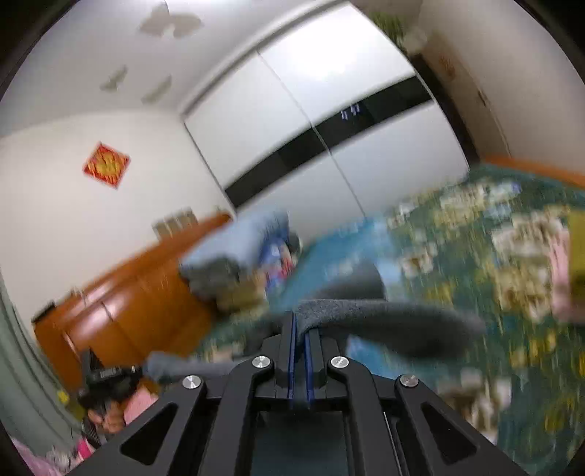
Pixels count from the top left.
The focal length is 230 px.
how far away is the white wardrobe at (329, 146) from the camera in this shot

1.70 m

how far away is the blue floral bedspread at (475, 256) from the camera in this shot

0.50 m

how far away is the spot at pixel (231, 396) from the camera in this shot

0.06 m

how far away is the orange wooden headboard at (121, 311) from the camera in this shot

0.83 m

